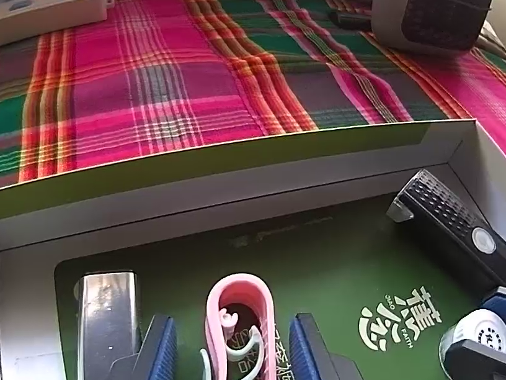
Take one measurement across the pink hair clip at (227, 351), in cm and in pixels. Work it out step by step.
Actual size ≈ 2.3 cm
Opposite edges: (200, 352), (275, 351)
Size in the image = √((275 − 200)² + (352 − 351)²) = 75 px
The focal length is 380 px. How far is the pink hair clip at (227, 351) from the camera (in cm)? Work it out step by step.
Distance from the camera = focal length × actual size / size in the image = 380 × 2.3 / 75 = 11.7 cm
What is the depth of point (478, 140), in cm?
16.7
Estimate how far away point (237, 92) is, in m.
0.21
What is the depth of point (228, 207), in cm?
15.7
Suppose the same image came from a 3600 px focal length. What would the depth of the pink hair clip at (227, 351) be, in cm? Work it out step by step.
Distance from the camera = focal length × actual size / size in the image = 3600 × 2.3 / 75 = 110.4 cm
